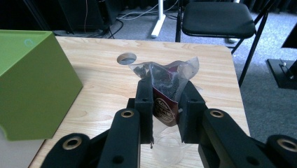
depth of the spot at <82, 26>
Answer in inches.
Roughly 56.1 in.
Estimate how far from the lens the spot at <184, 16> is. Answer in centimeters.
Roughly 88.5 cm.
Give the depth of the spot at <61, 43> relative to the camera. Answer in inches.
Roughly 18.1 in.
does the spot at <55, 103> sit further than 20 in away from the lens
No.
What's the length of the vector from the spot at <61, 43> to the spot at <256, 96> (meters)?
Roughly 1.155 m.
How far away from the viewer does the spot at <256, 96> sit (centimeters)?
Roughly 101.6 cm.
